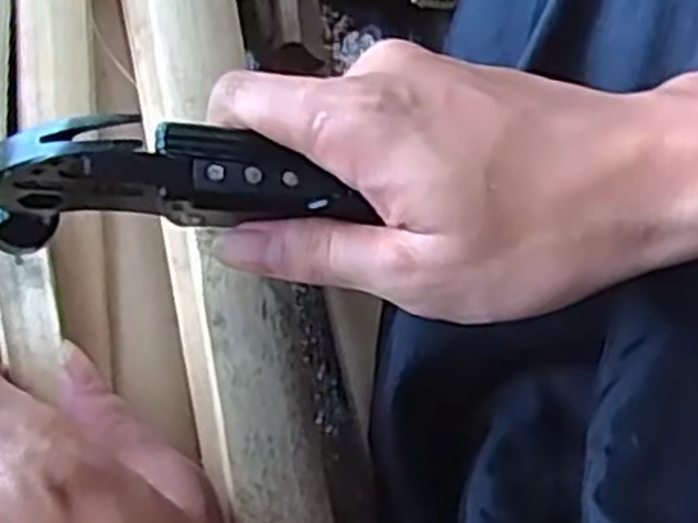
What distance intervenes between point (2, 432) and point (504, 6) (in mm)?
239

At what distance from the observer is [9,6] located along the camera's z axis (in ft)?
1.139

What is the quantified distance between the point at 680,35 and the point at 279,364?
174 mm

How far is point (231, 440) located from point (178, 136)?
0.096m

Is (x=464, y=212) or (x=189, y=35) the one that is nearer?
(x=464, y=212)

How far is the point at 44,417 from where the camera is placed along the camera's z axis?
253 mm

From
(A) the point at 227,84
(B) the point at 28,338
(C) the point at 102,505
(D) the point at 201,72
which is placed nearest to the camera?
(C) the point at 102,505

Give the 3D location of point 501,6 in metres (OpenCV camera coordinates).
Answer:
(0.058, -0.098, 0.369)

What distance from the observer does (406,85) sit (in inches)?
10.34

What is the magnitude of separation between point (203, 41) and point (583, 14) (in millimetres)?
138

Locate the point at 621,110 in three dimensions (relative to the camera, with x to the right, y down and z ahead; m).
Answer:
(0.075, -0.042, 0.265)

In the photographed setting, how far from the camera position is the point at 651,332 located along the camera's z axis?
0.308 metres

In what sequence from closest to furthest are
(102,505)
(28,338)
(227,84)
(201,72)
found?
(102,505), (227,84), (28,338), (201,72)

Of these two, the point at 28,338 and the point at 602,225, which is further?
the point at 28,338

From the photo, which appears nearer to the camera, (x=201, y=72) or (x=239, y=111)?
(x=239, y=111)

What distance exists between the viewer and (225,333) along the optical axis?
1.005ft

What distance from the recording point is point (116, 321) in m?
0.324

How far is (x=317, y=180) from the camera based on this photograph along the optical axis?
0.274 m

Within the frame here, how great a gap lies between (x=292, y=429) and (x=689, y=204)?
0.137 metres

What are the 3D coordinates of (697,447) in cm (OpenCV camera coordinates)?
(11.1, 5.9, 30.7)

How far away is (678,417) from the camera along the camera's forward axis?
0.307 metres

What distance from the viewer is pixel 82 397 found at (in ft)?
0.950
